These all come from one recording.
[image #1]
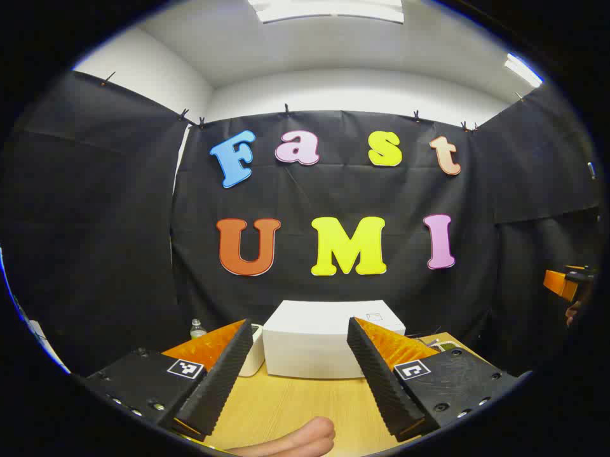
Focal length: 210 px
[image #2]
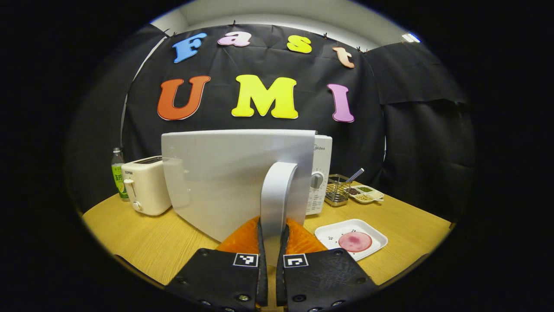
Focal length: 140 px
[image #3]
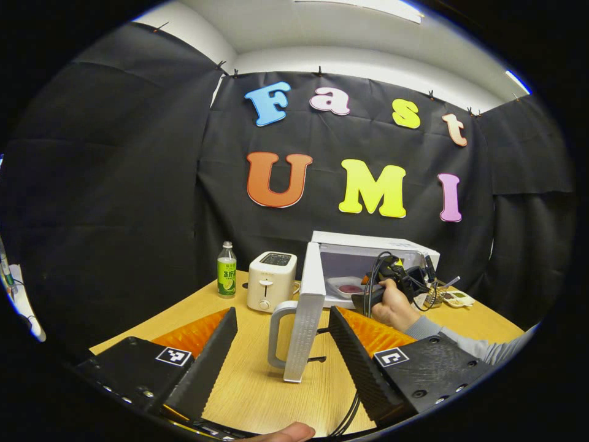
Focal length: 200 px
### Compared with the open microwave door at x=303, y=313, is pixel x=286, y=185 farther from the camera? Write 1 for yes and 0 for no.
1

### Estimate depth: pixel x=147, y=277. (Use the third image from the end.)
71.4 cm.

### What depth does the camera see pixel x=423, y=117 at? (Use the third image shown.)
83.1 cm.

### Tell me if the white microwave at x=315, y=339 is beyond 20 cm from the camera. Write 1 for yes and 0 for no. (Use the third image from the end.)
1

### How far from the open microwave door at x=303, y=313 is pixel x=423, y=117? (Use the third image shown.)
129.5 cm.

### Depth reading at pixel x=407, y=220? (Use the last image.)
85.3 cm.

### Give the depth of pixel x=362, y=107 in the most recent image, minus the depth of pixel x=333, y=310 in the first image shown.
22.2 cm.

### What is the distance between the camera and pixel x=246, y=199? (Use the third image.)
90.3 cm.

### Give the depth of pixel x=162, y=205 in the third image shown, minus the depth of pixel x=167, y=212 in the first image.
-14.2 cm.

